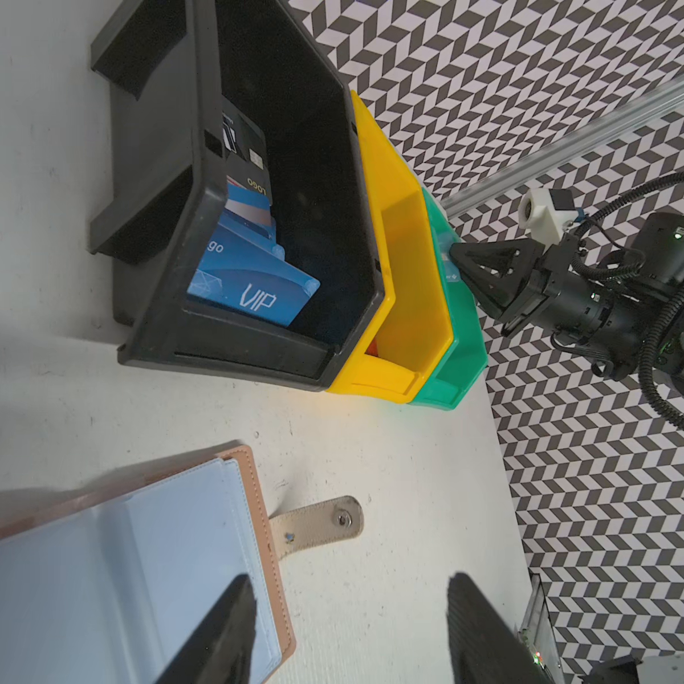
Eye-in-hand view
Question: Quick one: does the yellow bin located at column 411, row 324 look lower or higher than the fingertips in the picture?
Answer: In the picture, the yellow bin located at column 411, row 324 appears higher than the fingertips.

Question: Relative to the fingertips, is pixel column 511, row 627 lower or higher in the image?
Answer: Pixel column 511, row 627 is lower in the image.

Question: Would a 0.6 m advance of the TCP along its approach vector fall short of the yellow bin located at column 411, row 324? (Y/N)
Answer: N.

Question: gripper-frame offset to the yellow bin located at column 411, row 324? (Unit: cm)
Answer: It's 7.0 cm right, 3.4 cm down and 25.6 cm forward.

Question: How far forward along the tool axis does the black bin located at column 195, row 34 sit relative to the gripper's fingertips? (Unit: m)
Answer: Approximately 0.113 m.

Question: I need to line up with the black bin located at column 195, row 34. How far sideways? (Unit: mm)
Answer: 50 mm left.

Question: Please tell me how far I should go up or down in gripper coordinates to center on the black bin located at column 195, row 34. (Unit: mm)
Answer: The up/down move of the end effector in its own frame that lines it up with the black bin located at column 195, row 34 is 126 mm up.

